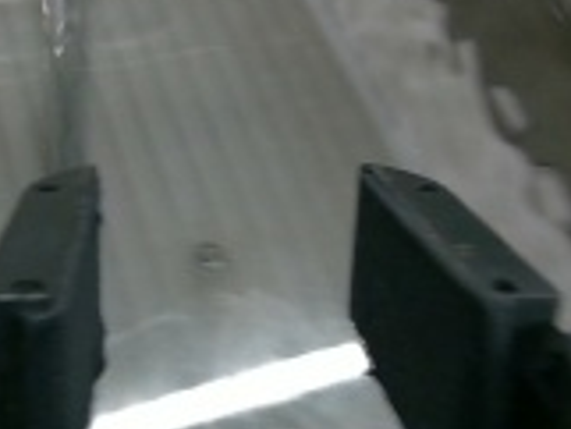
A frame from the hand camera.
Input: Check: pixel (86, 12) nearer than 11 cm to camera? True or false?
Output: false
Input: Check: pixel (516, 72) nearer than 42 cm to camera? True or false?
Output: true
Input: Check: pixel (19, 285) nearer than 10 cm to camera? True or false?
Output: true
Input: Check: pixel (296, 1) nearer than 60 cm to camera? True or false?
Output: true
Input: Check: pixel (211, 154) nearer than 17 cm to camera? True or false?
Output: false
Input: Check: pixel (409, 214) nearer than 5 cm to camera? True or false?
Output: false
